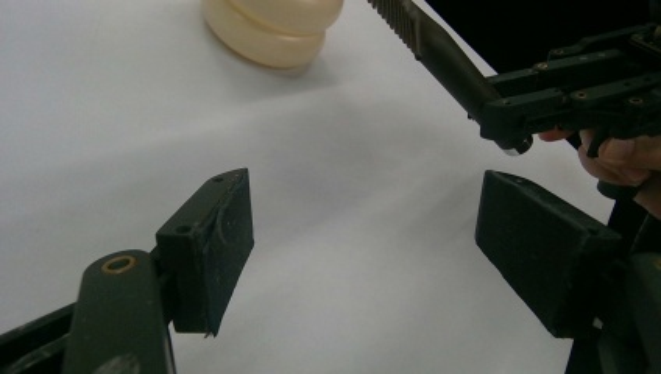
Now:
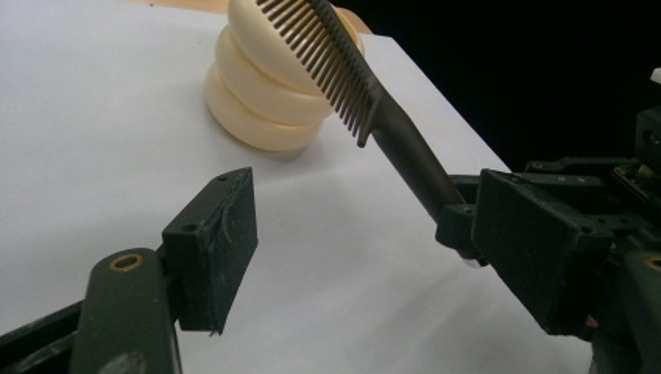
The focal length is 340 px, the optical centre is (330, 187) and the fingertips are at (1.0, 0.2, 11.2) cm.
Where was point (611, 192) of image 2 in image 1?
[631, 59]
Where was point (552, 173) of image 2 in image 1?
[574, 55]
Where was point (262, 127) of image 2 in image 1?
[267, 37]
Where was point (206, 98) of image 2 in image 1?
[203, 12]
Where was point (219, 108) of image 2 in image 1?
[218, 20]
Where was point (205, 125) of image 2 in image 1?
[205, 41]
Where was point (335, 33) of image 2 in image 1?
out of view
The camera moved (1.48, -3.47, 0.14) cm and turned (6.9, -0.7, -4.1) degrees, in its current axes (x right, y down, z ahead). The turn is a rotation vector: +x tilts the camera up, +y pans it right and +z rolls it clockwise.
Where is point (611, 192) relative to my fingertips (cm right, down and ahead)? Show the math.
Match in image 1: (631, 59)
Lens distortion: small
Without the rotation = (631, 59) rotated by (-6.9, 0.7, 4.1) degrees = (635, 124)
Shift in y = 124 − 192 = -68 px
Pixels from centre = 124 − 187 = -63 px
Depth = (focal length × move down − pixels from centre × move ahead) / shift = (340 × (-3.47) − (-63) × 0.14) / (-68) = (-1179.8 − (-8.82)) / (-68) = -1170.98 / (-68) = 17.2 cm
Right of the camera ≈ 14.4 cm
Down from the camera ≈ 0.3 cm
Offset = (right, down, depth) − fingertips = (14.4, 0.3, 17.2) − (1.0, 0.2, 11.2) = (13.4, 0.1, 6.0) cm
Between the fingers? no
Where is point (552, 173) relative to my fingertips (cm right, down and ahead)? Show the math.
Match in image 1: (574, 55)
Lens distortion: small
Without the rotation = (574, 55) rotated by (-6.9, 0.7, 4.1) degrees = (579, 116)
Shift in y = 116 − 173 = -57 px
Pixels from centre = 116 − 187 = -71 px
Depth = (focal length × move down − pixels from centre × move ahead) / shift = (340 × (-3.47) − (-71) × 0.14) / (-57) = (-1179.8 − (-9.94)) / (-57) = -1169.86 / (-57) = 20.5 cm
Right of the camera = (x − centre x) × depth / focal length = (552 − 330) × 20.5 / 340 = 13.4 cm
Down from the camera = (y − centre y) × depth / focal length = (173 − 187) × 20.5 / 340 = -0.8 cm
Offset = (right, down, depth) − fingertips = (13.4, -0.8, 20.5) − (1.0, 0.2, 11.2) = (12.4, -1.0, 9.3) cm
Between the fingers? no
